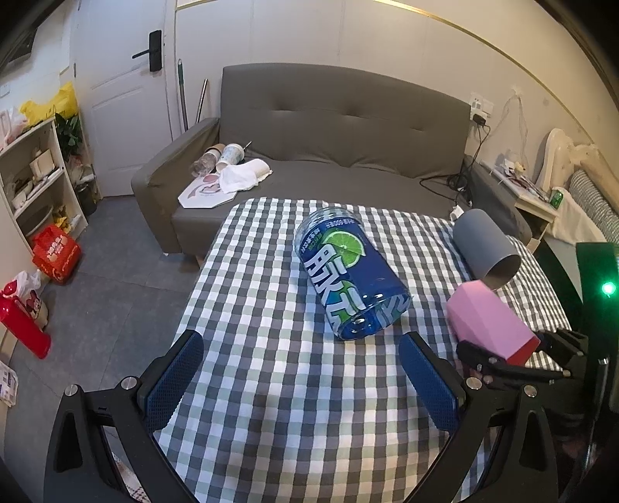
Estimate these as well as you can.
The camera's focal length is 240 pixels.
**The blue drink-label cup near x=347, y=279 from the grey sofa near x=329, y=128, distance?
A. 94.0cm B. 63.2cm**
A

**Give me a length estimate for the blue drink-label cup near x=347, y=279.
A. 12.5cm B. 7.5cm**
A

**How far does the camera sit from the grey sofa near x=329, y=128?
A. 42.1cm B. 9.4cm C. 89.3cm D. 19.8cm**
C

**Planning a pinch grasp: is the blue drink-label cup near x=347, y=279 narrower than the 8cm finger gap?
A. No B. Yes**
B

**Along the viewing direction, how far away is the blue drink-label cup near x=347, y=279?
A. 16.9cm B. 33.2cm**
A

